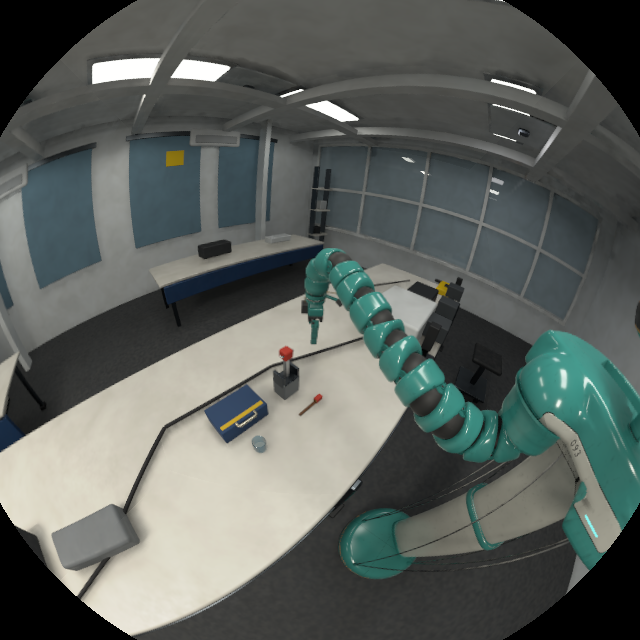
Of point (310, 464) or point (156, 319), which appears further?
point (156, 319)

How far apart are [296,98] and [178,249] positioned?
3411mm

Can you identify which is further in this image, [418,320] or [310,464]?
[418,320]

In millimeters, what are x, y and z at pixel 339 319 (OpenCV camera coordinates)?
(158, -4, 1798)

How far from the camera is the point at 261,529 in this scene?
541 millimetres

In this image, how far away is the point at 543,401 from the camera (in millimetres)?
194

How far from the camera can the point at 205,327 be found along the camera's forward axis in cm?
280.3

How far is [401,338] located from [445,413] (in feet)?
0.572

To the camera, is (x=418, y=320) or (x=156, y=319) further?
(x=156, y=319)

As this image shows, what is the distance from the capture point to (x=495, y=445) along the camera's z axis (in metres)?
0.283

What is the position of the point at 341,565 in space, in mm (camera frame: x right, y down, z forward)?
(141, 1605, 802)

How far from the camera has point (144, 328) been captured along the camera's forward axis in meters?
2.592

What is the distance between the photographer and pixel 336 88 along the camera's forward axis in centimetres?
150.4

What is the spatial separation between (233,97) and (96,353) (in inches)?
150.31

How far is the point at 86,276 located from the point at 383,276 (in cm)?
491.8

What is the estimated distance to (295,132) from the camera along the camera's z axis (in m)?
4.186

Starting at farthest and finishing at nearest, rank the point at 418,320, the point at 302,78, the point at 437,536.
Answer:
the point at 302,78 → the point at 418,320 → the point at 437,536

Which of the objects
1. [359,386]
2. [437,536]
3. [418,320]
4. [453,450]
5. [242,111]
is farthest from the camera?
[242,111]

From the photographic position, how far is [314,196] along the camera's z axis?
4844mm

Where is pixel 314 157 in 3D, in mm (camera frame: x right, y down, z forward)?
(-151, -4456, 4964)

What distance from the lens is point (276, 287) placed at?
4.012 metres

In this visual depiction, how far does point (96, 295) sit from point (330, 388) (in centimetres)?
440.2

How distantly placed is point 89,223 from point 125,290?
148.9 centimetres
